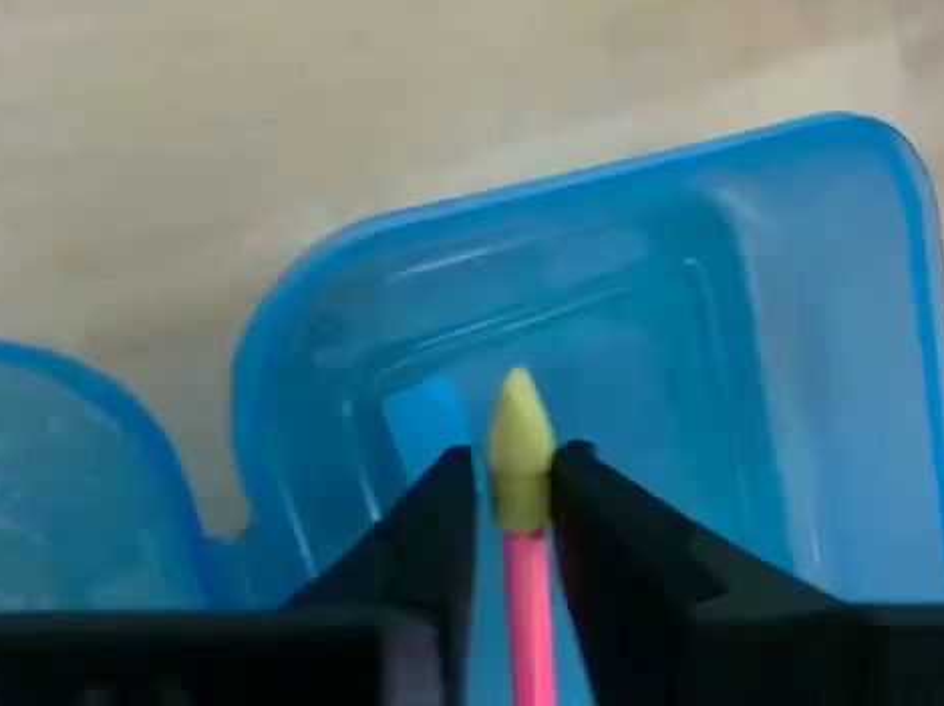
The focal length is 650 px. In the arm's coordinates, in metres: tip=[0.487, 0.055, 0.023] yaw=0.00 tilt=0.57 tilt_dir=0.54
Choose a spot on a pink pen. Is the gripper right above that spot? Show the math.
Pink pen: at (524, 588)
Where the gripper would land: (504, 465)
Offset right in the picture ≈ -0.001 m
Offset up in the picture ≈ -0.019 m
Picture right, in the arm's axes = (cos(yaw), sin(yaw)) = (cos(0.00), sin(0.00)) = (1.000, 0.000)
Picture up, in the arm's axes = (-sin(yaw), cos(yaw)) = (0.000, 1.000)
Move = offset right * picture right + offset up * picture up = -0.001 * (1.000, 0.000) + (-0.019) * (0.000, 1.000) = (-0.001, -0.019) m
Goal = tip + move = (0.487, 0.055) + (-0.001, -0.019) = (0.486, 0.036) m
Distance to move = sqrt((-0.001)^2 + (-0.019)^2) = 0.019 m
Lined up (within 0.02 m)? 0.019 < 0.02, so yes
